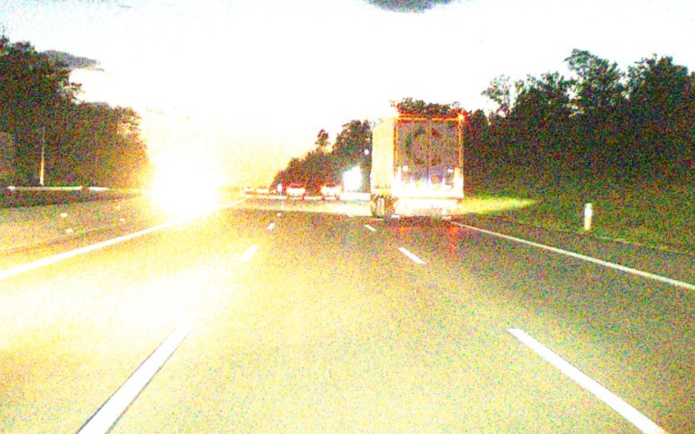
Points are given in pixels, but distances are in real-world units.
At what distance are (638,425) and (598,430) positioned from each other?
275mm

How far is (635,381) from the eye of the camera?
10610mm

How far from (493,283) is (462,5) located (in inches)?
1087

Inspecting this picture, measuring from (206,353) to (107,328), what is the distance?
249cm

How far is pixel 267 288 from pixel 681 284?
6.74 meters

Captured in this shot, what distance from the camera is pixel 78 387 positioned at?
9949 mm

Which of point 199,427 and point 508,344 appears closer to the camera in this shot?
point 199,427

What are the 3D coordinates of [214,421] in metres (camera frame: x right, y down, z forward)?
(-0.86, 1.26, 8.60)

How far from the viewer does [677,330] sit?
14.4 meters

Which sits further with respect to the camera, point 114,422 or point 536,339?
point 536,339

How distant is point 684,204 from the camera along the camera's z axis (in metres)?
47.4

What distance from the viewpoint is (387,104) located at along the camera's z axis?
47649 mm

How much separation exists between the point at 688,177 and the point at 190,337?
44150mm

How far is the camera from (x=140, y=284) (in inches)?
784

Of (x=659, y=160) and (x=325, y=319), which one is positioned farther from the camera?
(x=659, y=160)

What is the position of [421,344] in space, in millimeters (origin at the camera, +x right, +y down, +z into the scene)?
(719, 1180, 12851)

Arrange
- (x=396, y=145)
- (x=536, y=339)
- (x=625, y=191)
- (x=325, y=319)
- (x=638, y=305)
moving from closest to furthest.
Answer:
(x=536, y=339) → (x=325, y=319) → (x=638, y=305) → (x=396, y=145) → (x=625, y=191)

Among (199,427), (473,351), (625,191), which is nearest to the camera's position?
(199,427)

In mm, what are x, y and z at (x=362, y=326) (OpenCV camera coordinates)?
(162, 1136, 14431)

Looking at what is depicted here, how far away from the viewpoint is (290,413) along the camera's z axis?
8958mm

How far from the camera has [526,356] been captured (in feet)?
39.4

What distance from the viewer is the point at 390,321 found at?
15.0m

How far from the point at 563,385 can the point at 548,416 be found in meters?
1.43
